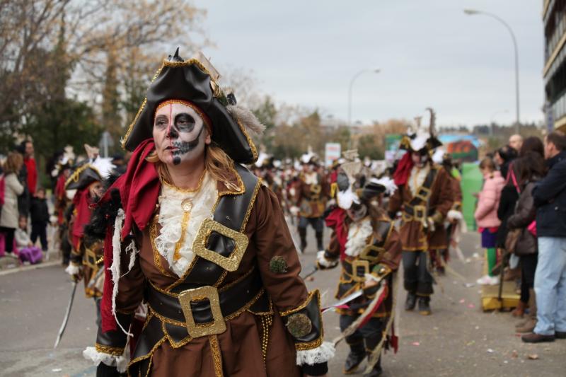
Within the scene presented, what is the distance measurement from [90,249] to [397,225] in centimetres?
917

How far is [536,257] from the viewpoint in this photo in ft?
25.2

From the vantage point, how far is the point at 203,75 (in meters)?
3.22

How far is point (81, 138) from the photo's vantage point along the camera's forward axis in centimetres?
2908

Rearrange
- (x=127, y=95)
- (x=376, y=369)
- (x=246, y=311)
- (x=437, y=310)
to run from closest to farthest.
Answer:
(x=246, y=311), (x=376, y=369), (x=437, y=310), (x=127, y=95)

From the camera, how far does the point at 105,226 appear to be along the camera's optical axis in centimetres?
325

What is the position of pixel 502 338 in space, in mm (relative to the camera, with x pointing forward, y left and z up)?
(7305, -2313, -1579)

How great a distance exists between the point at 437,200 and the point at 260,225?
21.6 feet

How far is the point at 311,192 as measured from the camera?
15.1 meters

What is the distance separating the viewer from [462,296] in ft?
32.7

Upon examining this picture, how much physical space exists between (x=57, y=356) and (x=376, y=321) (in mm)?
3012

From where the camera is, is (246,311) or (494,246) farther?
(494,246)

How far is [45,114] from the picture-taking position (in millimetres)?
27453

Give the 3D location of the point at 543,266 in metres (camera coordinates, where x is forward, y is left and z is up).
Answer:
(6.79, -2.54, -0.76)

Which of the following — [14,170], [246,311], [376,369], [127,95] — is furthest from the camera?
[127,95]

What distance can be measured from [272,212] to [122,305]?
2.76 ft

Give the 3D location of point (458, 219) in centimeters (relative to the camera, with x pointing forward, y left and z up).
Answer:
(1041, -264, -47)

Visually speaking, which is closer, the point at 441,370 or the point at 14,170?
the point at 441,370

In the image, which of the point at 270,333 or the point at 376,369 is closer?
the point at 270,333

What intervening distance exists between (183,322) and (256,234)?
0.52 meters

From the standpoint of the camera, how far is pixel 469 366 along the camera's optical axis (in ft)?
20.9

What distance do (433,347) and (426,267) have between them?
1923mm

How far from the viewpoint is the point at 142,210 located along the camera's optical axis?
125 inches
